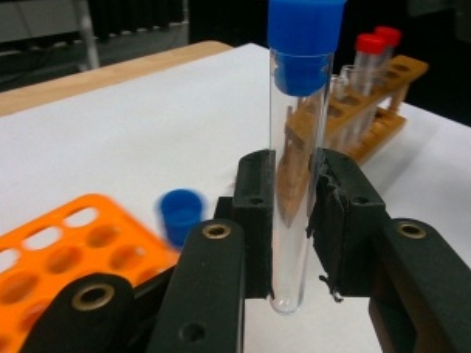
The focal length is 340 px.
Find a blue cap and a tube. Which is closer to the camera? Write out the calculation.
Blue cap: pixel (180, 205), depth ≈ 11.7 cm
Tube: pixel (304, 11), depth ≈ 5.6 cm
Comparison: 5.6 < 11.7
Closer to the camera: tube
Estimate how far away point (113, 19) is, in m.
2.106
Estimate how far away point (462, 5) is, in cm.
17.5
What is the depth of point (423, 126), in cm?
44.4
